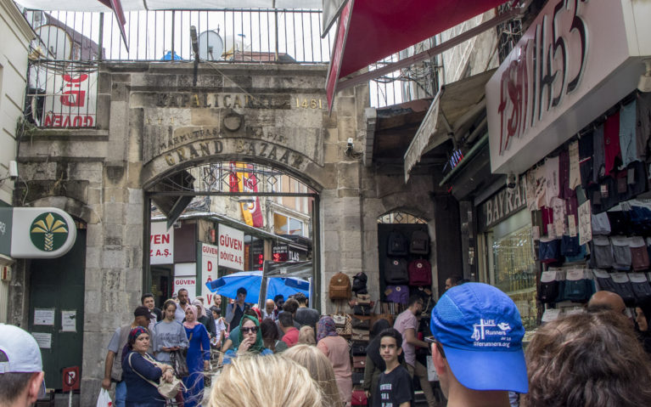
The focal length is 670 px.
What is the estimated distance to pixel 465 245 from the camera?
12289 millimetres

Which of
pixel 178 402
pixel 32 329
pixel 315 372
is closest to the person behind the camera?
pixel 315 372

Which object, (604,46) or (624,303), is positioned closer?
(604,46)

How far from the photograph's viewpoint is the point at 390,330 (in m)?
7.18

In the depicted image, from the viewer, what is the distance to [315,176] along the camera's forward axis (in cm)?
1287

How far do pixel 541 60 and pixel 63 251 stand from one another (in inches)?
361

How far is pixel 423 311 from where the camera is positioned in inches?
466

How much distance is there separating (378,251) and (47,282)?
6328 mm

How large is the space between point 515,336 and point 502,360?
10cm

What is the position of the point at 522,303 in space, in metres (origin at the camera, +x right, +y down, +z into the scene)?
(2.68, 1.36, 9.12)

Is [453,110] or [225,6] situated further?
[225,6]

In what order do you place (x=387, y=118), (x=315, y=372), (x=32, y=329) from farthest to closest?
(x=32, y=329), (x=387, y=118), (x=315, y=372)

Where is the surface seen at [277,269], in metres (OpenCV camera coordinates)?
(-1.30, 1.81, 18.30)

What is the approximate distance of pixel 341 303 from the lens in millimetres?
11766

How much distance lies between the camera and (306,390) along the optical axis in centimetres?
165

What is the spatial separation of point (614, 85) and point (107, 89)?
10422 mm

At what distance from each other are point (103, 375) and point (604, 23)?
10.2 metres

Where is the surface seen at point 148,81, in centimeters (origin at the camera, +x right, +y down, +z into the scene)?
(-340, -234, 1293)

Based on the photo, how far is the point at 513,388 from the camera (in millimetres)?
2127

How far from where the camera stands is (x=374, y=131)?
10812 mm

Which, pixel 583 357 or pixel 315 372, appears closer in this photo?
pixel 583 357

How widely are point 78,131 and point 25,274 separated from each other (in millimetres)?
2850

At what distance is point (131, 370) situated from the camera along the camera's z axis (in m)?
7.50
